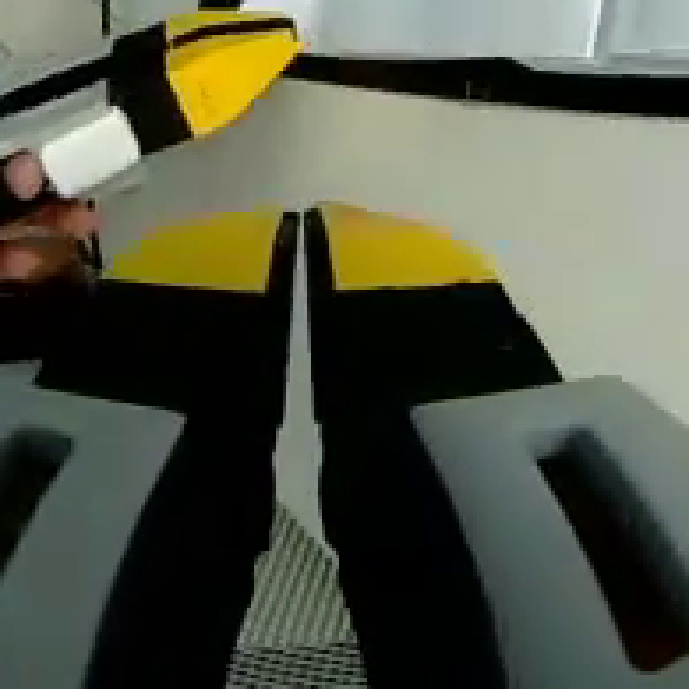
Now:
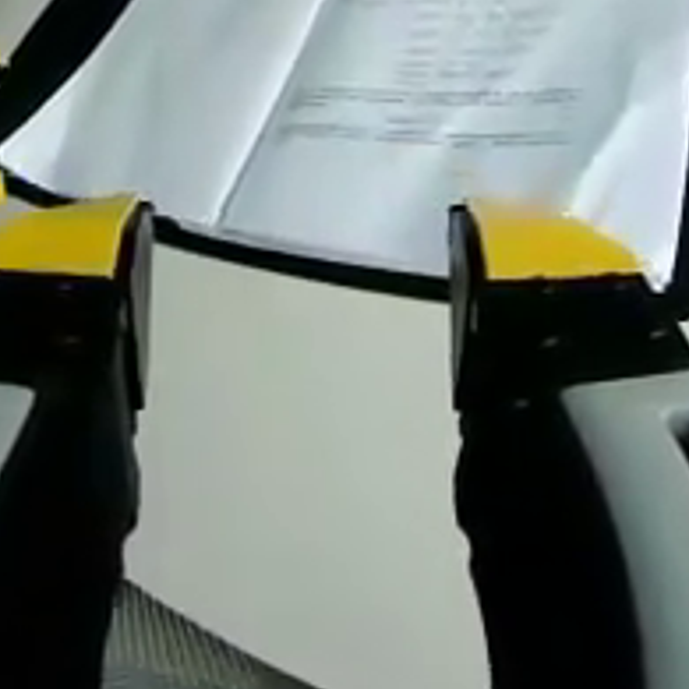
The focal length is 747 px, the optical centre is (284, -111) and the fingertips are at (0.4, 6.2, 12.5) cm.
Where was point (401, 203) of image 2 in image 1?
out of view
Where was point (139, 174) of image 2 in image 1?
out of view
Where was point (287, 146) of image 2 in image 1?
out of view
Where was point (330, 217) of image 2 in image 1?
out of view
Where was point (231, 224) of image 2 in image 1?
[626, 42]
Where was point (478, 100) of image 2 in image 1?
out of view
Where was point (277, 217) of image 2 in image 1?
out of view
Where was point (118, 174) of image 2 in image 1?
[405, 10]
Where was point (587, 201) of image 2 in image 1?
out of view
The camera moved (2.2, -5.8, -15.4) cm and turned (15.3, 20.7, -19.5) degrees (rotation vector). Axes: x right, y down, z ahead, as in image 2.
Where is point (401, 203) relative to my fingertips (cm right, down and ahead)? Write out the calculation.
Match in image 1: out of view, so can't triangulate
Depth ≈ 25.3 cm
Right of the camera ≈ 4.2 cm
Down from the camera ≈ 11.4 cm
From the fingertips = (right, down, depth) - fingertips = (4.2, 11.4, 25.3) - (0.4, 6.2, 12.5) = (3.8, 5.2, 12.8) cm
Between the fingers? no
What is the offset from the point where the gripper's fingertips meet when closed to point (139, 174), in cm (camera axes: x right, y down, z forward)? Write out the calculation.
Match in image 1: out of view, so can't triangulate
Depth ≈ 34.6 cm
Right of the camera ≈ -7.2 cm
Down from the camera ≈ 14.1 cm
From the fingertips = (right, down, depth) - fingertips = (-7.2, 14.1, 34.6) - (0.4, 6.2, 12.5) = (-7.6, 7.9, 22.1) cm
Between the fingers? no
